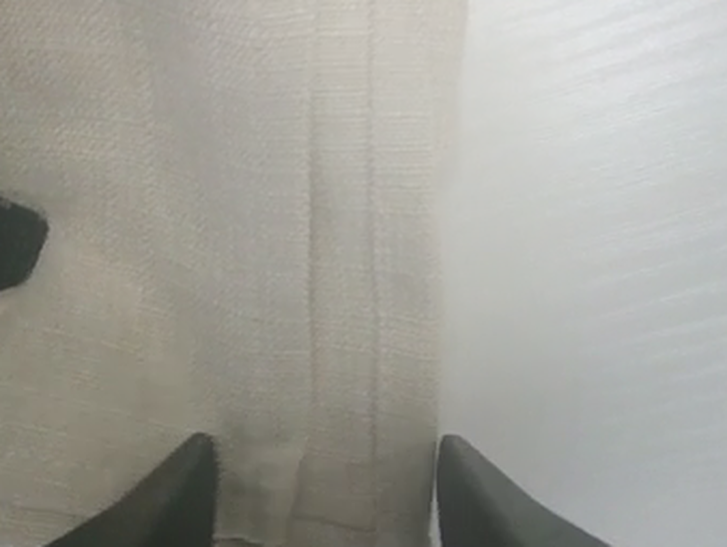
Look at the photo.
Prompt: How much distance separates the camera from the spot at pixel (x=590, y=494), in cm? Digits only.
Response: 15.6

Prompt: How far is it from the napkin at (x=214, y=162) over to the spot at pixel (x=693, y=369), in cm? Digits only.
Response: 9.1

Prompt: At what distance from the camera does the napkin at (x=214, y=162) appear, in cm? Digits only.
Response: 13.7

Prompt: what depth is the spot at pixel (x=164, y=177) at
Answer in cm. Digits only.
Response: 14.2

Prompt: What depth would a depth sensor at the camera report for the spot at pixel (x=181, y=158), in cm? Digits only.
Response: 14.0

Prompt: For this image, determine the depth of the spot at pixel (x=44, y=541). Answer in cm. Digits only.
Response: 15.6

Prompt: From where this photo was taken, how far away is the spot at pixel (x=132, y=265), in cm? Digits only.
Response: 14.7

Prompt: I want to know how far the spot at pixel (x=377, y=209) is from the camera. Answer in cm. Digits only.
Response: 13.8

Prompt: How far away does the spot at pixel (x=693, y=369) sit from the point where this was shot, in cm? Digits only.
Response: 15.1

